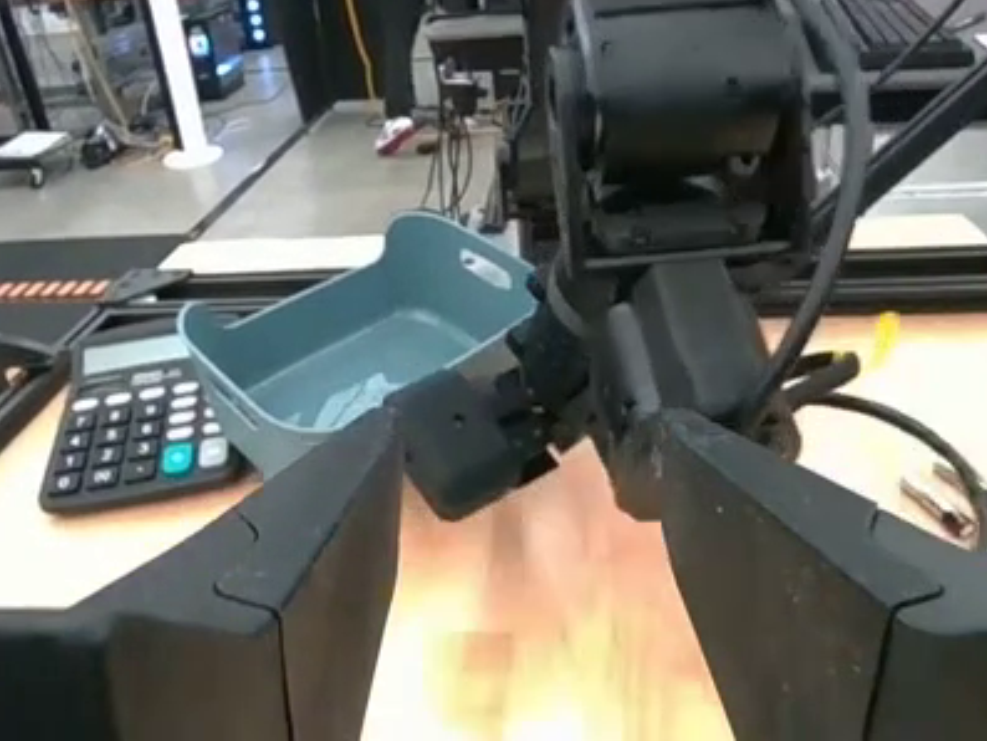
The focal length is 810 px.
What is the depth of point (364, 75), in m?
4.262
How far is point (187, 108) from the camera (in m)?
4.051
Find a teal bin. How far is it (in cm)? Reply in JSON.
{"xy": [304, 364], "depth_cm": 52.6}
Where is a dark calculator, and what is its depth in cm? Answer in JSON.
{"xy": [145, 451], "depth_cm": 48.1}
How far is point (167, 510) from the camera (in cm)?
46.0
